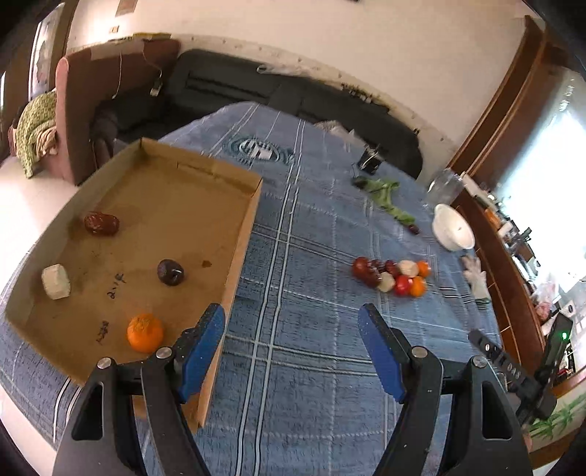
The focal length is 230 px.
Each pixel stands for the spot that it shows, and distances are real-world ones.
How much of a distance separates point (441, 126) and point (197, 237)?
179.3cm

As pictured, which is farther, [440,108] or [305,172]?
[440,108]

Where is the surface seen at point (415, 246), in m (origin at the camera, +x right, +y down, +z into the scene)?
(0.247, 0.000, 0.402)

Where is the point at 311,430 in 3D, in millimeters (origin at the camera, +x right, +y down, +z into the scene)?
(18, 167, 153)

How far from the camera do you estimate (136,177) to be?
0.248m

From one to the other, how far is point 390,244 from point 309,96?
1.161m

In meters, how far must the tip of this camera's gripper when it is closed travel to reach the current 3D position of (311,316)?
0.114

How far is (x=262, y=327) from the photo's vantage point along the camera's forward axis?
0.681 ft

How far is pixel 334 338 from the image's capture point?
0.229 m

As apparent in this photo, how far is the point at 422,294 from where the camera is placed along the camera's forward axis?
0.315 metres

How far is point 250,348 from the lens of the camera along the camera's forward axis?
0.190 m

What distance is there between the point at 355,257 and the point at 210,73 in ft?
4.852

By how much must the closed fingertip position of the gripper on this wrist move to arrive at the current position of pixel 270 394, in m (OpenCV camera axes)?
(-0.019, 0.095, 0.036)

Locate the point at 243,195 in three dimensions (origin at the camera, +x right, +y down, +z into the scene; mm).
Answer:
(-70, -73, 311)

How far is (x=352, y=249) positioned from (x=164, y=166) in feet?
1.017

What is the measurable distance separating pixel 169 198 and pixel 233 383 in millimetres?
226

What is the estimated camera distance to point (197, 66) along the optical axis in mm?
1032

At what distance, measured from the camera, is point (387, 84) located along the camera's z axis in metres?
1.137

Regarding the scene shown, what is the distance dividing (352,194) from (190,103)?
1307 millimetres

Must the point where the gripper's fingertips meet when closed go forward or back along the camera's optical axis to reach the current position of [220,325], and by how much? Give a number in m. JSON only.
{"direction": "back", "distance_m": 0.030}

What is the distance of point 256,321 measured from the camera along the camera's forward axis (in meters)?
0.210

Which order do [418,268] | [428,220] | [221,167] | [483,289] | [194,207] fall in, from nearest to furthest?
[194,207], [221,167], [418,268], [483,289], [428,220]

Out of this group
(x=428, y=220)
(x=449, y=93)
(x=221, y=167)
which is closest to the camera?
(x=221, y=167)

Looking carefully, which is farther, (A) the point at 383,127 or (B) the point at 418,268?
(A) the point at 383,127

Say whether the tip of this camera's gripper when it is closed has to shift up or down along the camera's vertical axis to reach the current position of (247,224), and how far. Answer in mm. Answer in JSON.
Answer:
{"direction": "up", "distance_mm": 60}

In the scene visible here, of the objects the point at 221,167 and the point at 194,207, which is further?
the point at 221,167

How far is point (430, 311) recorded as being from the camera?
316 mm
